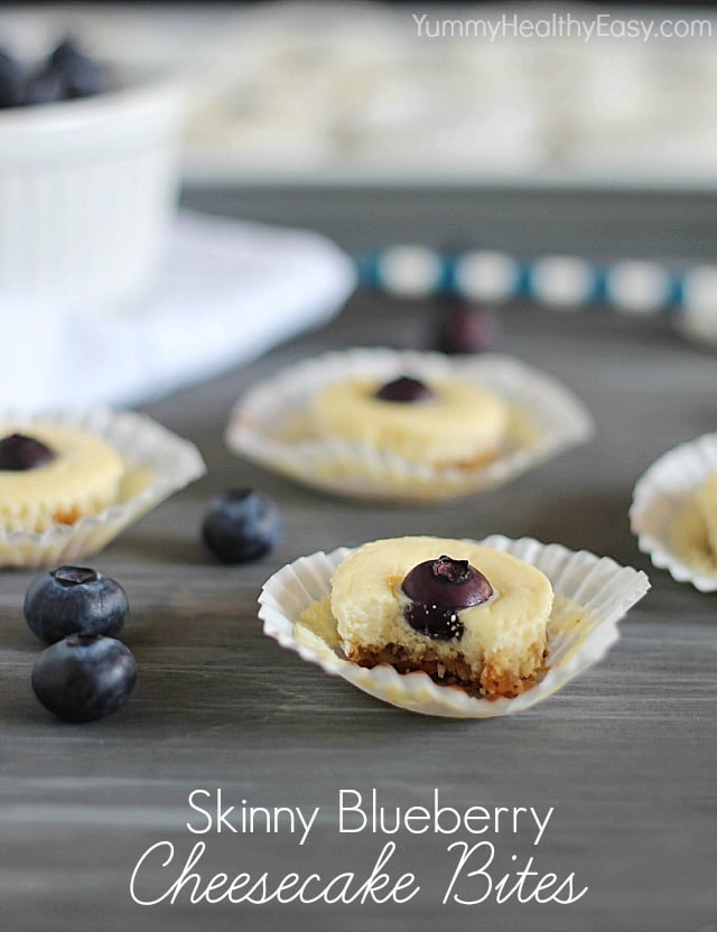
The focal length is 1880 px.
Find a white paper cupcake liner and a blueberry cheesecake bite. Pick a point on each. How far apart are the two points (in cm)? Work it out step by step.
White paper cupcake liner: at (417, 692), depth ≈ 28.8 cm
Blueberry cheesecake bite: at (445, 613), depth ≈ 29.5 cm
Gap across the image ≈ 1.2 cm
Depth gap = 29.5 − 28.8 = 0.7 cm
Distance = √(gap across the image² + depth gap²) = √(1.2² + 0.7²) = 1.4 cm
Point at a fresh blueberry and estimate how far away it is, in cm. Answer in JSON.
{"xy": [84, 677], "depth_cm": 29.0}
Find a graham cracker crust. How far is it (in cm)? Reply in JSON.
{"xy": [452, 670], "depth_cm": 30.2}
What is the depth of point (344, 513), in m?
0.372
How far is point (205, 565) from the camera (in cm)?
34.8
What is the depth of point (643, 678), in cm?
31.1
